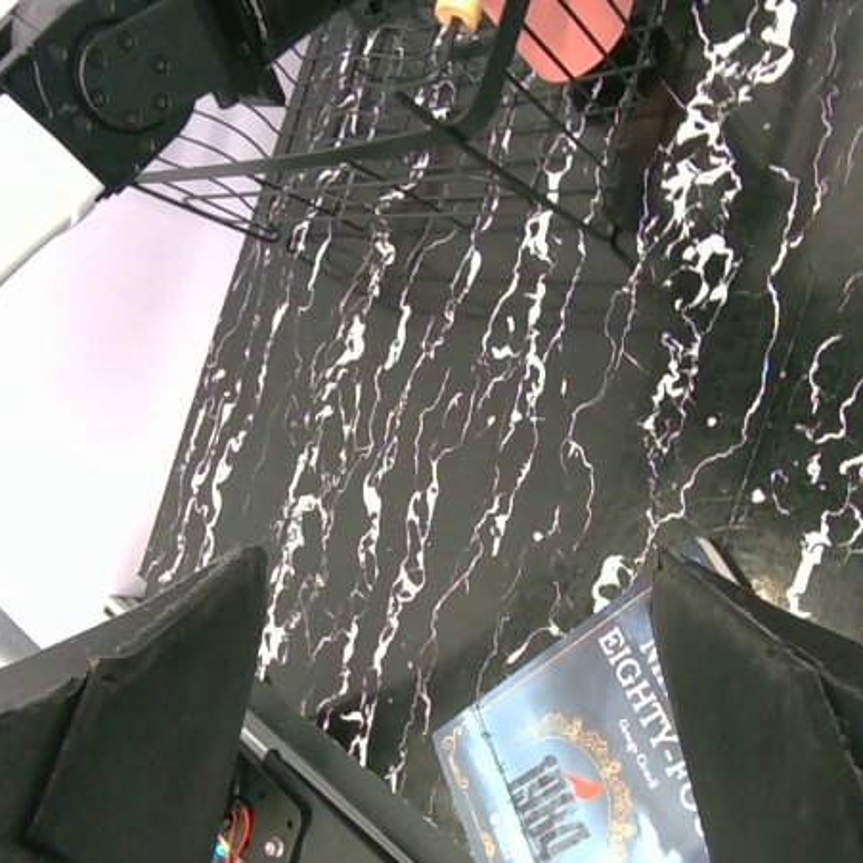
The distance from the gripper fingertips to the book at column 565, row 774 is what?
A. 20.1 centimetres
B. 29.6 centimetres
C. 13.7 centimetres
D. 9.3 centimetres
B.

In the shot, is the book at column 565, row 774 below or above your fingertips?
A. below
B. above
A.

